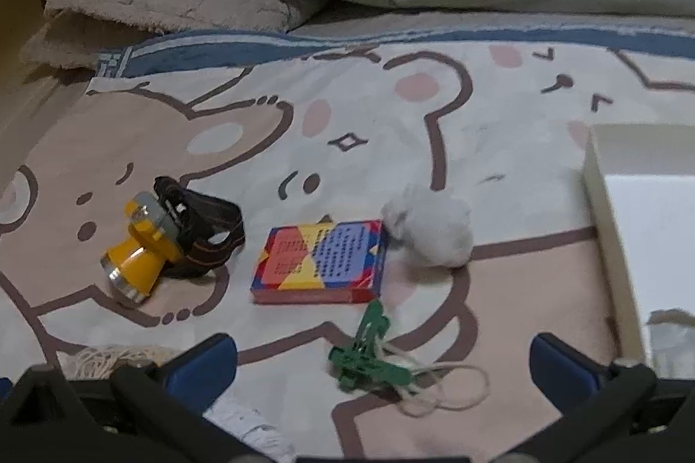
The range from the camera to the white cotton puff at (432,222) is 280 mm.
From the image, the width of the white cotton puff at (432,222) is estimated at 46 mm.
